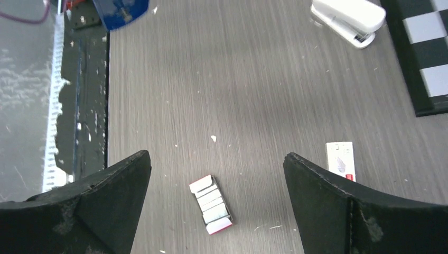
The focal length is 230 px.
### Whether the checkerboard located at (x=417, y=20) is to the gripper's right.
Yes.

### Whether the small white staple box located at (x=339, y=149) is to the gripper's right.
Yes.

